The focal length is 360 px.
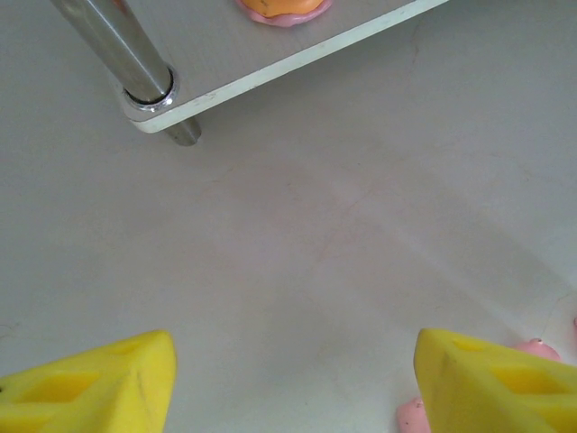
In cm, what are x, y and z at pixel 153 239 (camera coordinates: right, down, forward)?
(-9.5, 1.6, 24.7)

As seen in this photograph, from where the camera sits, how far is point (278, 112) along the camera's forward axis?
0.862ft

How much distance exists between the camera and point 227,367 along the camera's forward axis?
23.2cm

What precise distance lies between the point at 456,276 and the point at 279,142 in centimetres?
15.5

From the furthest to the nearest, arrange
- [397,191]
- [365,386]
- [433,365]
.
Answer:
[397,191] → [365,386] → [433,365]

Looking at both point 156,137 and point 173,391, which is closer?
point 173,391

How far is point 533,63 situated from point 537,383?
0.929ft

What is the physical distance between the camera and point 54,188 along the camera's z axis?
0.254 metres

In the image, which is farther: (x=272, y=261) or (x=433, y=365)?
(x=272, y=261)

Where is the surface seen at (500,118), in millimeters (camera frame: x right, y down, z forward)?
(157, -72, 260)

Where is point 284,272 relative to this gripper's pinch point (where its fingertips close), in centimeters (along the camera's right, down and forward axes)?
(-0.5, 0.4, 14.9)

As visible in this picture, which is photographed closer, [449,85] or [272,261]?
[272,261]

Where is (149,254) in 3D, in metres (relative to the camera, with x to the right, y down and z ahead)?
(-0.097, 0.027, 0.246)

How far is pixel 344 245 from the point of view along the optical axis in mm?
245

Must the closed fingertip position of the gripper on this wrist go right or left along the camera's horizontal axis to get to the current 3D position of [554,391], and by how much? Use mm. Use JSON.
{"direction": "right", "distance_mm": 47}

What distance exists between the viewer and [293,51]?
0.656 ft

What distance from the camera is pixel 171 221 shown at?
0.250 meters

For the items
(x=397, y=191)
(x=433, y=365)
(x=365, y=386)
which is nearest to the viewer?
(x=433, y=365)

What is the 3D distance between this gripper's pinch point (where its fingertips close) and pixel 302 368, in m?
0.153

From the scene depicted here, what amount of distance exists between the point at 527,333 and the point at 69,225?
1.060 ft

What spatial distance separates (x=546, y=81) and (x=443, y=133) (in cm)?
9.2

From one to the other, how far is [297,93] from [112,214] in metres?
0.161

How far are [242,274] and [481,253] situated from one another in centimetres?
16.6

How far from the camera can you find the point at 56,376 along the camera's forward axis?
70 mm

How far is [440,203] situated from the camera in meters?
0.250

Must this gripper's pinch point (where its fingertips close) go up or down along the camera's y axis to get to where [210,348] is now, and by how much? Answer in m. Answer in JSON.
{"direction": "down", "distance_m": 0.053}

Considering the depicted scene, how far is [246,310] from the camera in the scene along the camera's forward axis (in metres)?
0.238
